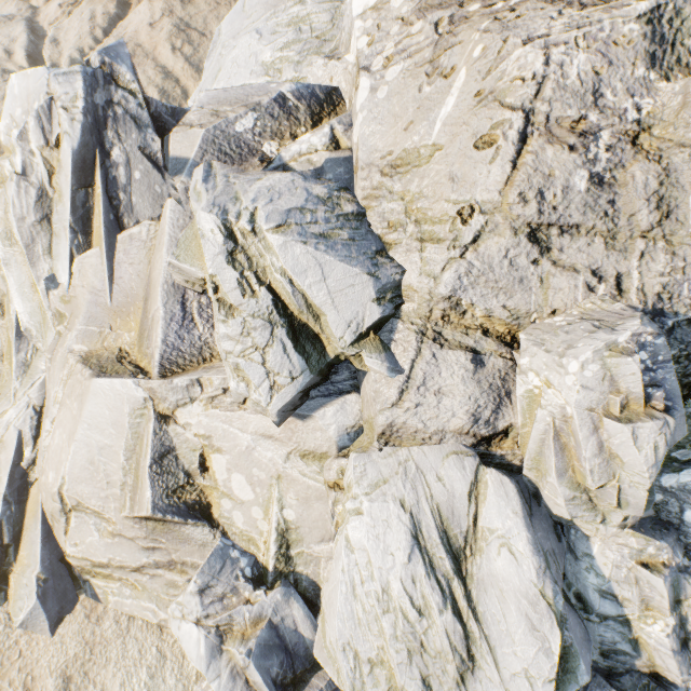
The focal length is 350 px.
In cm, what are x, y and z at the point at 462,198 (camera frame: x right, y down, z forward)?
(248, -312, 732)

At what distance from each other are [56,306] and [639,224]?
51.1ft

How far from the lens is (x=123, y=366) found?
1005cm

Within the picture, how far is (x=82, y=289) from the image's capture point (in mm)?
10547

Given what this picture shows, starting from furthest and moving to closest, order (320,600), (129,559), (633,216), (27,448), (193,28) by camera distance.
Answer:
(193,28) > (27,448) > (129,559) > (320,600) > (633,216)

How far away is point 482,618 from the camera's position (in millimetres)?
6898

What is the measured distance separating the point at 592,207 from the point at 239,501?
1072 cm

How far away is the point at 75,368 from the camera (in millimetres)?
10508

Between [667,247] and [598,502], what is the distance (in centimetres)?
514

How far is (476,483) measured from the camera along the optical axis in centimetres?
751

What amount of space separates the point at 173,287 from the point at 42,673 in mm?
11673

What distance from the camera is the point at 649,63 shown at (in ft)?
21.3

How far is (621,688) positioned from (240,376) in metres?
10.1

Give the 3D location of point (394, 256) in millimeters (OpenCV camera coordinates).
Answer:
(1131, -2051, 7957)

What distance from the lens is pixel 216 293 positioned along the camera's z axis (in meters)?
8.22

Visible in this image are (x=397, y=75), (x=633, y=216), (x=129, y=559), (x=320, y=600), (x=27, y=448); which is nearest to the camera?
(x=633, y=216)

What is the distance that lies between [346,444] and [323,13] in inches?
588

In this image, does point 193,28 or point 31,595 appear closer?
point 31,595

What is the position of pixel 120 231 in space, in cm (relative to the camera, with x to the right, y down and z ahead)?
(-664, -336, 1019)

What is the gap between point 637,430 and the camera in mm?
5754

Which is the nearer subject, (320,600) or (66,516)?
(320,600)

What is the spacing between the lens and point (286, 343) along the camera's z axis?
7984mm
